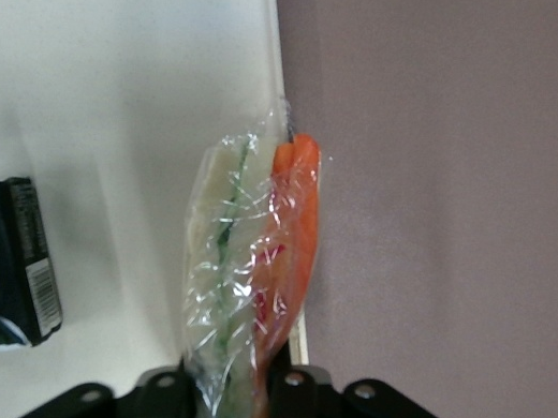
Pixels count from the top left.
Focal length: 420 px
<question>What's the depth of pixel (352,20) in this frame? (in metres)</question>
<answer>Around 0.191 m.</answer>
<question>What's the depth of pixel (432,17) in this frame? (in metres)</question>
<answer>Around 0.193 m.</answer>
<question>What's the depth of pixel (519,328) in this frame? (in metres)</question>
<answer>Around 0.213 m.</answer>
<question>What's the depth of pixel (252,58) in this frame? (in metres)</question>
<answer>Around 0.189 m.</answer>
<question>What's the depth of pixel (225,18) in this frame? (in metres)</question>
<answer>Around 0.187 m.</answer>
